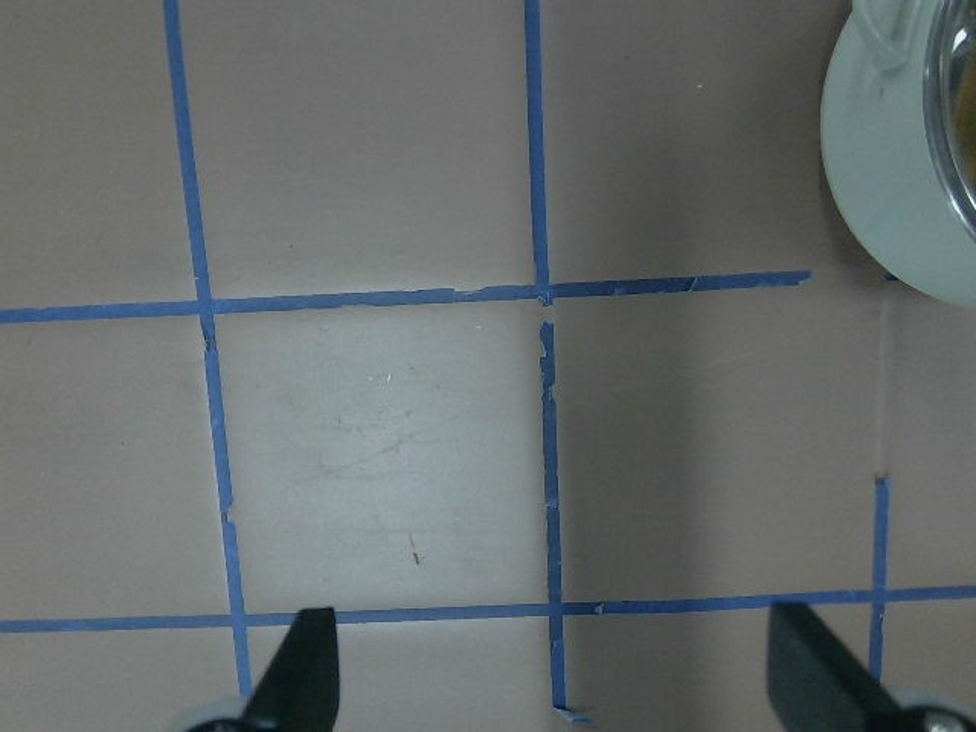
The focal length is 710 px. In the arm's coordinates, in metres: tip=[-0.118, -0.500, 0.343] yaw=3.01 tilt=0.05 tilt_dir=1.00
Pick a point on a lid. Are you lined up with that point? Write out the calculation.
Lid: at (950, 60)
Spot straight below the gripper: (520, 373)
Gap right in the picture ≈ 0.211 m
Gap up in the picture ≈ 0.178 m
Picture right, in the arm's axes = (cos(yaw), sin(yaw)) = (cos(3.01), sin(3.01)) = (-0.991, 0.131)
Picture up, in the arm's axes = (-sin(yaw), cos(yaw)) = (-0.131, -0.991)
Move = gap right × picture right + gap up × picture up = 0.211 × (-0.991, 0.131) + 0.178 × (-0.131, -0.991) = (-0.232, -0.149) m
New position = tip + move = (-0.118, -0.500) + (-0.232, -0.149) = (-0.350, -0.649) m
Distance to move = √((-0.232)² + (-0.149)²) = 0.276 m
Lined up (within 0.02 m)? 0.276 ≥ 0.02, so no
